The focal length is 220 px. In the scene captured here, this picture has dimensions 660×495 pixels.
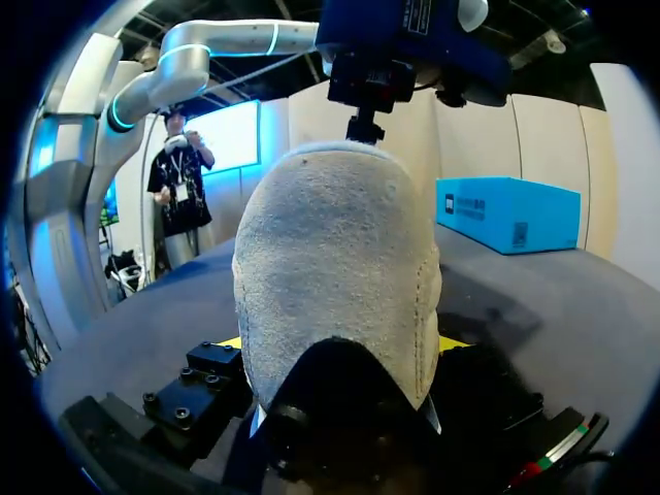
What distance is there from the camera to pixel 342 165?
0.06 meters

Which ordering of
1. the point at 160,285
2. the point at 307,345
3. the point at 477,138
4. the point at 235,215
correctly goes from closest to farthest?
the point at 307,345 < the point at 160,285 < the point at 477,138 < the point at 235,215

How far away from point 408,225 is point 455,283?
21.4 cm

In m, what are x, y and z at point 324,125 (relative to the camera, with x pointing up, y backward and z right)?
(1.065, -1.569, -0.163)

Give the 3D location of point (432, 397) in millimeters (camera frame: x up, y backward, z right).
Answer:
(-59, -69, 36)

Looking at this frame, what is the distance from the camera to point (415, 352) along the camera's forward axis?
63 mm

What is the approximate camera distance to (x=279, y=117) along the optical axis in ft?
5.54

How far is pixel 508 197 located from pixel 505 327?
10.27 inches

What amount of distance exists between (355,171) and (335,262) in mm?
28

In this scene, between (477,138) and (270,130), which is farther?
(270,130)

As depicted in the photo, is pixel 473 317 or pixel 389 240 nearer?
pixel 389 240

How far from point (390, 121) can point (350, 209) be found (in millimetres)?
1765

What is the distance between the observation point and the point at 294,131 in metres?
1.71

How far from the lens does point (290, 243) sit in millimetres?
65

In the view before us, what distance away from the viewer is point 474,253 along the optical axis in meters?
0.34

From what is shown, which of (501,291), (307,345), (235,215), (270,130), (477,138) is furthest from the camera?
(235,215)

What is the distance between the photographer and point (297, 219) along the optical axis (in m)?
0.06

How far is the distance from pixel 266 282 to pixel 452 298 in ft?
0.67

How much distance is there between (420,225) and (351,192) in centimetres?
2.6

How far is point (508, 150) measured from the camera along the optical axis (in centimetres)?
136.2

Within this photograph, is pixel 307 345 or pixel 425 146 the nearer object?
pixel 307 345

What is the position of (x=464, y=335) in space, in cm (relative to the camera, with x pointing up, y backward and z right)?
(-6.7, -14.8, 9.8)

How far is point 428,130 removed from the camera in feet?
5.17
